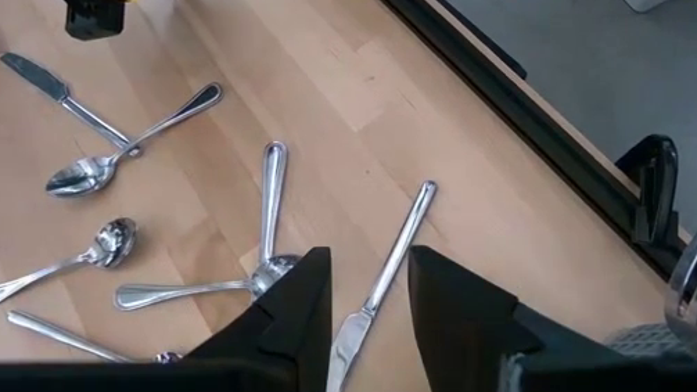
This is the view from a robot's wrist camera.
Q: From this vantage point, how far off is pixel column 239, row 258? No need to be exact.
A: 0.37 metres
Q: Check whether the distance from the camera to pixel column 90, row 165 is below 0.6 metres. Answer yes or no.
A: Yes
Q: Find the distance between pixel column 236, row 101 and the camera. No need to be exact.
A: 0.42 metres
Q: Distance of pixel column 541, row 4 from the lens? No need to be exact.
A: 1.40 metres
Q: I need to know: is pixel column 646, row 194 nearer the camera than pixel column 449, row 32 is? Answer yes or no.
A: Yes
